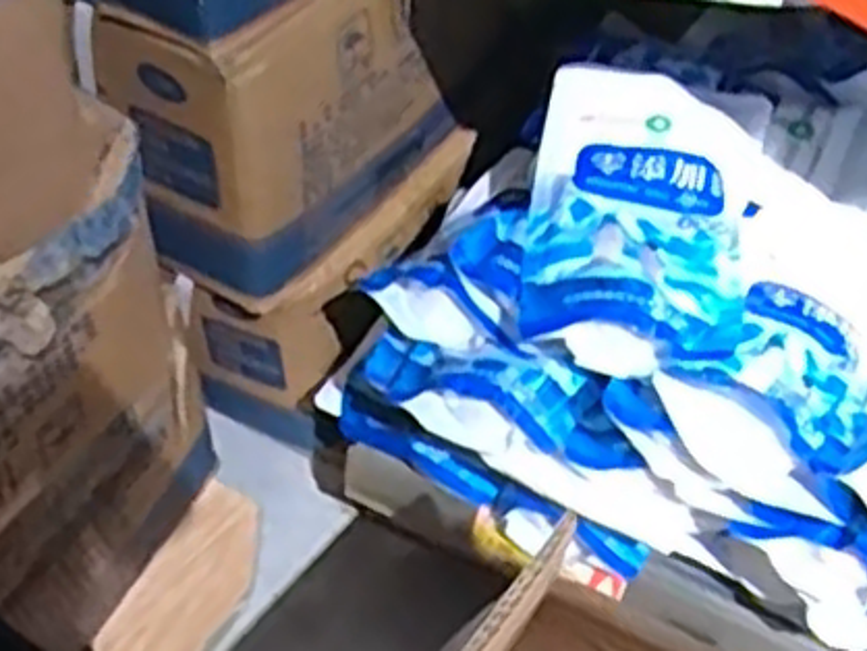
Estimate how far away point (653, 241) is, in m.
0.616
